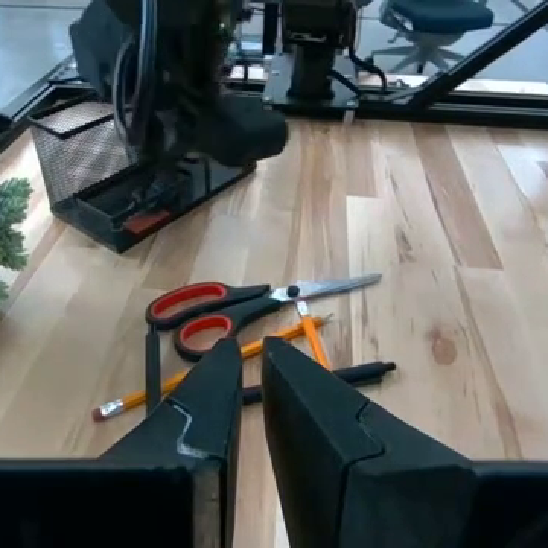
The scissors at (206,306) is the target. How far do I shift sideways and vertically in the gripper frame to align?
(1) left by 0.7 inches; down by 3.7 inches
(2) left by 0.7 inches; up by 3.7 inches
1

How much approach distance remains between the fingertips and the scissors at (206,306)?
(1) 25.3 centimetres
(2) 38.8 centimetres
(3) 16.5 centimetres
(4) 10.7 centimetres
1

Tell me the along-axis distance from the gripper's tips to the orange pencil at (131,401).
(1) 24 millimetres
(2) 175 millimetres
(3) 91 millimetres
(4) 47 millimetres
2

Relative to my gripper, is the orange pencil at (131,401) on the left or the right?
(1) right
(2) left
2

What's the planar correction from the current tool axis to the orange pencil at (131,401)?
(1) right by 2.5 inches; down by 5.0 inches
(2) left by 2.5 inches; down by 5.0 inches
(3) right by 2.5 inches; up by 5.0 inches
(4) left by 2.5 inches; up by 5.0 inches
2

